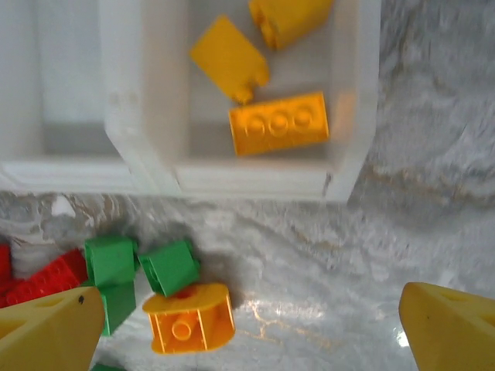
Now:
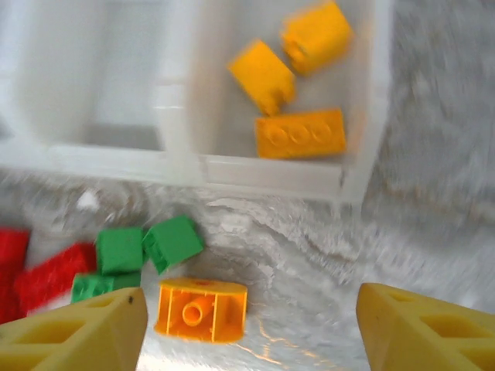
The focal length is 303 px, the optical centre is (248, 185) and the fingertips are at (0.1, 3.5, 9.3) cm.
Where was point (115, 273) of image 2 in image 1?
[107, 287]
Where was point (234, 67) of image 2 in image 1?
[196, 54]
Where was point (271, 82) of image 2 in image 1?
[241, 73]
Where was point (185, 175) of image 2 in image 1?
[157, 186]
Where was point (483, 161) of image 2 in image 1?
[473, 135]
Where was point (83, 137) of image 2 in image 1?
[37, 140]
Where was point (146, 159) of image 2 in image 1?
[113, 174]
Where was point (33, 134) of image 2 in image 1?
out of view
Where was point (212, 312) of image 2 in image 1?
[199, 325]
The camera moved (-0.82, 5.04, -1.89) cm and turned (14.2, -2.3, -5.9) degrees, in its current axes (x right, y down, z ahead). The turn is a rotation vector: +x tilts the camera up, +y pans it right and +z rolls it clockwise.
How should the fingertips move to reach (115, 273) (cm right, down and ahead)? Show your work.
Match in image 1: (107, 287)
Lens distortion: small
Corrected for the turn = (107, 287) rotated by (-14.2, 2.3, 5.9) degrees = (91, 360)
Disparity in y = 360 - 273 = 87 px
Pixels from centre = 360 - 185 = 175 px
Depth = (focal length * move down - pixels from centre * move ahead) / disparity = (303 * 5.04 - 175 * (-1.89)) / 87 = (1527.12 - (-330.75)) / 87 = 1857.87 / 87 = 21.4 cm
Right of the camera = (x - centre x) * depth / focal length = (115 - 248) * 21.4 / 303 = -9.4 cm
Down from the camera = (y - centre y) * depth / focal length = (273 - 185) * 21.4 / 303 = 6.2 cm
Offset = (right, down, depth) - fingertips = (-9.4, 6.2, 21.4) - (0.1, 3.5, 9.3) = (-9.5, 2.7, 12.1) cm
Is that point where the fingertips would close? no
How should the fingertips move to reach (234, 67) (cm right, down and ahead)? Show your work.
Match in image 1: (196, 54)
Lens distortion: small
Corrected for the turn = (196, 54) rotated by (-14.2, 2.3, 5.9) degrees = (221, 133)
Disparity in y = 133 - 67 = 66 px
Pixels from centre = 133 - 185 = -52 px
Depth = (focal length * move down - pixels from centre * move ahead) / disparity = (303 * 5.04 - (-52) * (-1.89)) / 66 = (1527.12 - 98.28) / 66 = 1428.84 / 66 = 21.6 cm
Right of the camera = (x - centre x) * depth / focal length = (234 - 248) * 21.6 / 303 = -1.0 cm
Down from the camera = (y - centre y) * depth / focal length = (67 - 185) * 21.6 / 303 = -8.4 cm
Offset = (right, down, depth) - fingertips = (-1.0, -8.4, 21.6) - (0.1, 3.5, 9.3) = (-1.1, -11.9, 12.3) cm
Is that point where the fingertips would close? no
